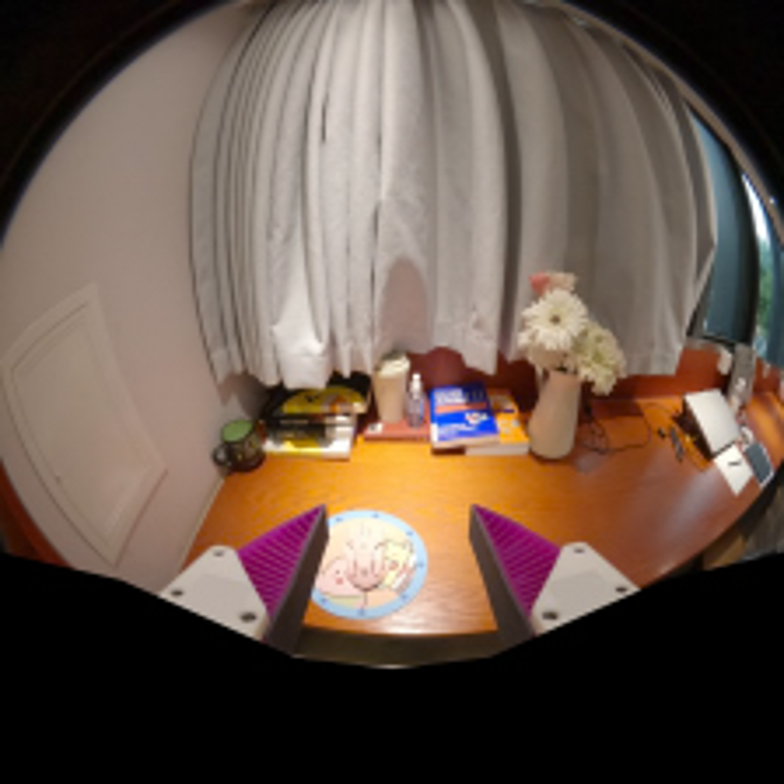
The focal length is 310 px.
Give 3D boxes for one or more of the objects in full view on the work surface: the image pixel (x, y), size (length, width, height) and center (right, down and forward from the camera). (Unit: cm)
- round cartoon placemat: [372, 565], [20.1, 17.4, 4.0], [-3.5, 27.1, 44.3] cm

